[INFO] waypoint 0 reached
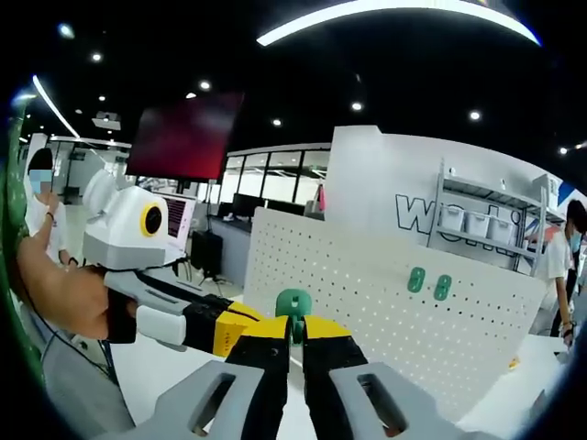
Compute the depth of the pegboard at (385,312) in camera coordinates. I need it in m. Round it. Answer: 0.3 m
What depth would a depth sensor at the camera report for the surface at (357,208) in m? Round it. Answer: 2.7 m
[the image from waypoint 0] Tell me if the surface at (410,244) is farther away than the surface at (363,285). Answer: no
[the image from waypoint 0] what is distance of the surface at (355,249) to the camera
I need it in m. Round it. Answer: 0.3 m
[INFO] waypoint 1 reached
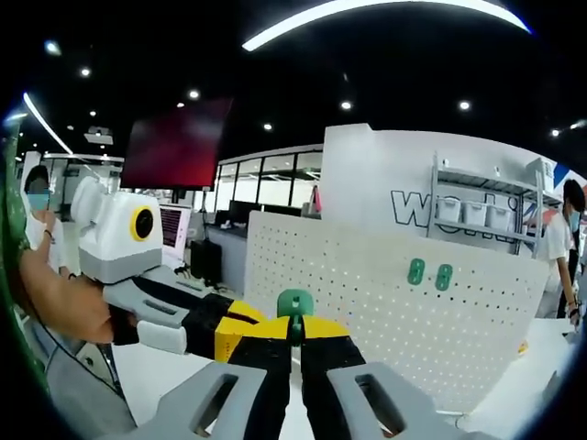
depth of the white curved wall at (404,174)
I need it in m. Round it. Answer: 2.3 m
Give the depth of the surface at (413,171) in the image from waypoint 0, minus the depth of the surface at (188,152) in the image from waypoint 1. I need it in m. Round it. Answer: 1.7 m
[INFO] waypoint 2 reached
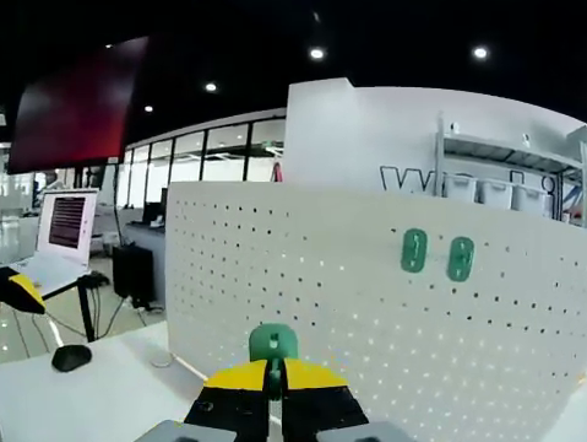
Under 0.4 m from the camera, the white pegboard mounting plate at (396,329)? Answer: yes
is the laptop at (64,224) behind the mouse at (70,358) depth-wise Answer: yes
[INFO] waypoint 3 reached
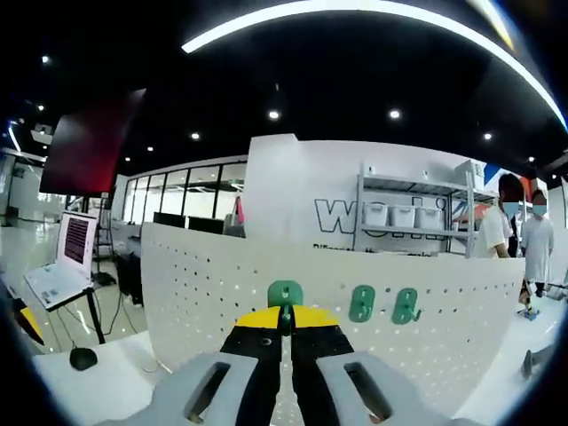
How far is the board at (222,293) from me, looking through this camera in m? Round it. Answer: 0.2 m
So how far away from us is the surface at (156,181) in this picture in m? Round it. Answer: 4.7 m
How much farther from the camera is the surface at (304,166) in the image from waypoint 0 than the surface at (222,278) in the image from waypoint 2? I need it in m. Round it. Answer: 3.6 m
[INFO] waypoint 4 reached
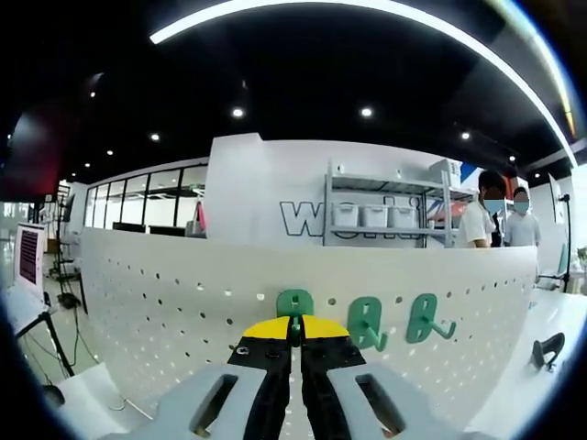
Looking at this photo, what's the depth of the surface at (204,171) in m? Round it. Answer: 3.3 m
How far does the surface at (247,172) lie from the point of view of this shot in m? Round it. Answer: 2.5 m
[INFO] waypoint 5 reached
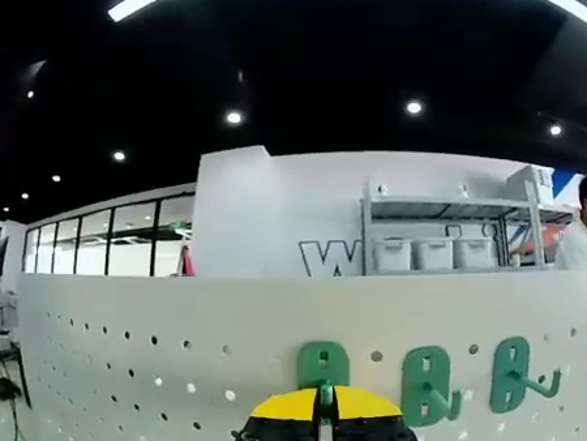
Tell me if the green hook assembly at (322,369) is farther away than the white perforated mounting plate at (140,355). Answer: no
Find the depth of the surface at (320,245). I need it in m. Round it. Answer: 2.6 m
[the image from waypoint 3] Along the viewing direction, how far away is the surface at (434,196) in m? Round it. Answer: 2.1 m
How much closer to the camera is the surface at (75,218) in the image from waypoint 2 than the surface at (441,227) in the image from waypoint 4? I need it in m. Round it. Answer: 1.5 m
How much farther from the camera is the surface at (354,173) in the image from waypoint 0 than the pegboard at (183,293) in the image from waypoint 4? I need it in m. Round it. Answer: 2.5 m
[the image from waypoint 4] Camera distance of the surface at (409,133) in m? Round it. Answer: 2.4 m
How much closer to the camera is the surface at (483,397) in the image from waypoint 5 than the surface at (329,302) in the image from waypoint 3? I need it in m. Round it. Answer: 0.1 m
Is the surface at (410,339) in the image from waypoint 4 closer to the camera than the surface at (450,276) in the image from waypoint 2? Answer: yes
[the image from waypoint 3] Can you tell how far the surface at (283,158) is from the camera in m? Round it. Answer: 2.7 m
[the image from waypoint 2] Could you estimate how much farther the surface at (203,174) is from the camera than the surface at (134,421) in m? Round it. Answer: 4.3 m
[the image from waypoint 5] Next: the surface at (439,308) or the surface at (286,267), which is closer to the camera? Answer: the surface at (439,308)
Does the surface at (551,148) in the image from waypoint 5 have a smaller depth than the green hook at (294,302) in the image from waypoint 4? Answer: no
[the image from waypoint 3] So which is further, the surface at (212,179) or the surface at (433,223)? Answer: the surface at (212,179)
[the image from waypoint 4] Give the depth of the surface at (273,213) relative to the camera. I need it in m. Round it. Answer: 2.6 m
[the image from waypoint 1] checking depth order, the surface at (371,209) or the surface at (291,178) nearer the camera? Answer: the surface at (371,209)
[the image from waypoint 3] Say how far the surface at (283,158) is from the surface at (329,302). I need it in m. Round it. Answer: 2.7 m
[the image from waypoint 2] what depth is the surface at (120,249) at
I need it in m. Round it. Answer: 2.1 m
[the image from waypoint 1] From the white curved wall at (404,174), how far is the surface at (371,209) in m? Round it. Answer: 0.7 m
